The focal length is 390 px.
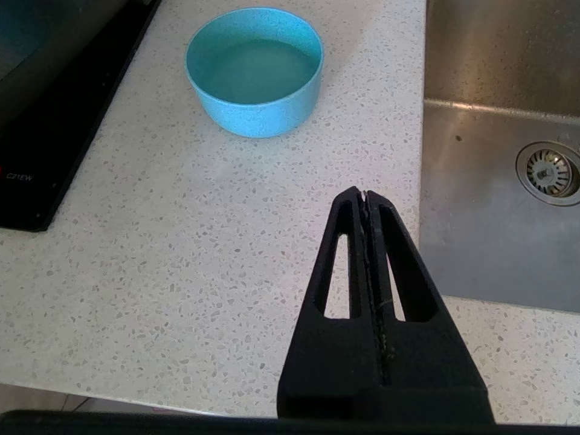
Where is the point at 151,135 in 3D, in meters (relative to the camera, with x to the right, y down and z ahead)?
(-0.124, -0.074, 0.361)

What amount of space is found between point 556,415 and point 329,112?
297 mm

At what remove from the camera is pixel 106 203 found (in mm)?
331

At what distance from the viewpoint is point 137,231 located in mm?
318

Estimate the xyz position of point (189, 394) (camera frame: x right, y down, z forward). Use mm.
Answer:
(-66, 117, 262)

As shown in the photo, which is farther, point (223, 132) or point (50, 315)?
point (223, 132)

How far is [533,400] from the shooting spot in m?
0.245

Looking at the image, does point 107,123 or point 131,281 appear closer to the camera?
point 131,281

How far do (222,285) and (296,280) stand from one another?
0.181 feet

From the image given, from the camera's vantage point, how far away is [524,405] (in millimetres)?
244

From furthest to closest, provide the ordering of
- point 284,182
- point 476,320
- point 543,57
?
point 543,57 → point 284,182 → point 476,320

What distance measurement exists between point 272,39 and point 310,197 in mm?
163

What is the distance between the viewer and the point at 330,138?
0.352 metres

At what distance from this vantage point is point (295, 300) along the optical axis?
28.6cm

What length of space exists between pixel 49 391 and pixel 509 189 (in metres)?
0.468

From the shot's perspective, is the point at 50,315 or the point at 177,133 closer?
the point at 50,315

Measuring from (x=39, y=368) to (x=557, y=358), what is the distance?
0.359 m

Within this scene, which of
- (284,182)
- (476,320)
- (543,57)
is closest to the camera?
(476,320)

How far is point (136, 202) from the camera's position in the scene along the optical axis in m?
0.330

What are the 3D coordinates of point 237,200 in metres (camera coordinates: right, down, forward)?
(-0.043, -0.014, 0.326)

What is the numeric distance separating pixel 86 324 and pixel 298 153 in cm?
20.9

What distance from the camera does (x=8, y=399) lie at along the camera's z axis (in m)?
0.277

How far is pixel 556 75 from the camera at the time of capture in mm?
435
